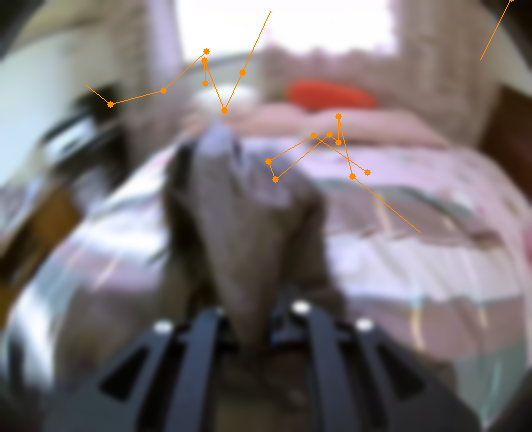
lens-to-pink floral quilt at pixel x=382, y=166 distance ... 48.4 cm
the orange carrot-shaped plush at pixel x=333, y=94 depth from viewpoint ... 78.2 cm
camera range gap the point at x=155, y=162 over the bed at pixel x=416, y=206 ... 37.2 cm
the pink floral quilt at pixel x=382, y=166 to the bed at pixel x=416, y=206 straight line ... 17.9 cm
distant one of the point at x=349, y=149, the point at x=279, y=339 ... the point at x=349, y=149
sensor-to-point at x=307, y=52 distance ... 75.2 cm
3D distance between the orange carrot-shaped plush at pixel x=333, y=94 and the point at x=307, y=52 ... 26.9 cm
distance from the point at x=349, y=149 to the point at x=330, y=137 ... 9.2 cm
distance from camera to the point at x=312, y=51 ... 73.6 cm
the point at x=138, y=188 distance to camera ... 56.4 cm
